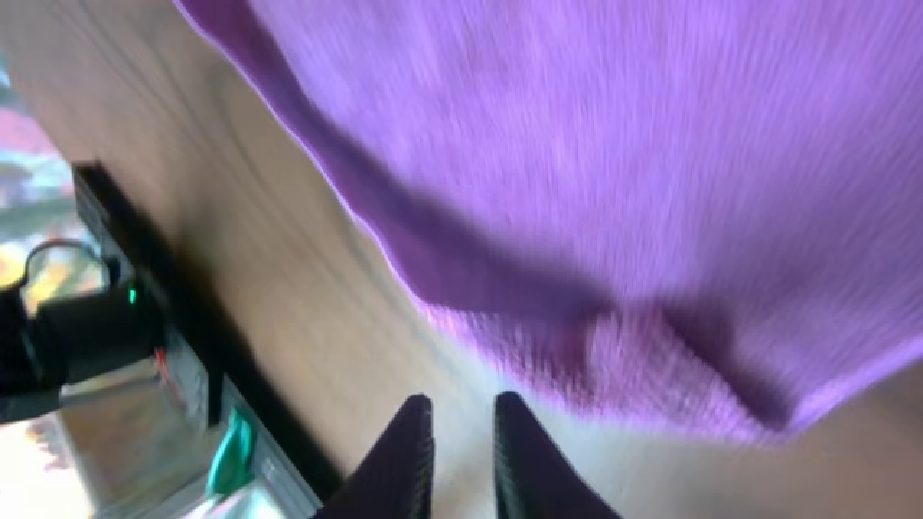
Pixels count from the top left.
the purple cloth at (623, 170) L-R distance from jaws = 2 in to the right
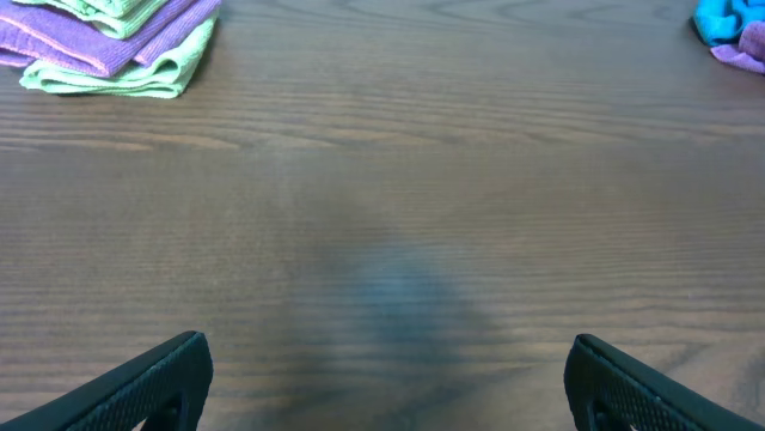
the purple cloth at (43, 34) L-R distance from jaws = 10 in to the left
